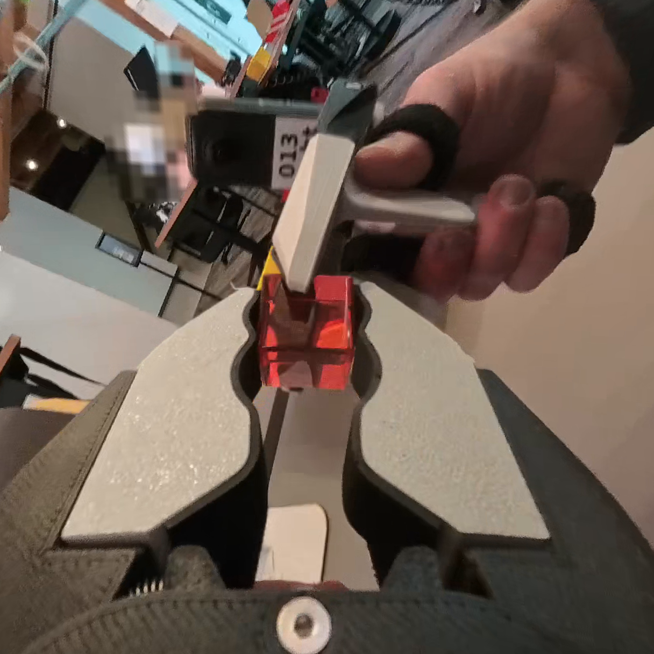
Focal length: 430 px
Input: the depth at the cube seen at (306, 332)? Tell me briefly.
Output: Approximately 11.2 cm.
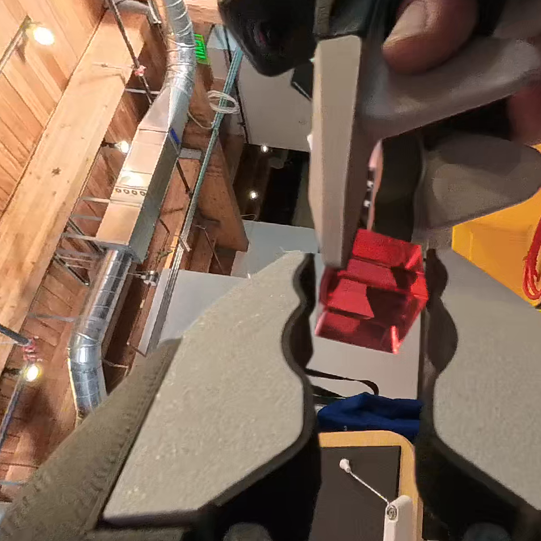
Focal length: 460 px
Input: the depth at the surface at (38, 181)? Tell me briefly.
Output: Approximately 391.5 cm.
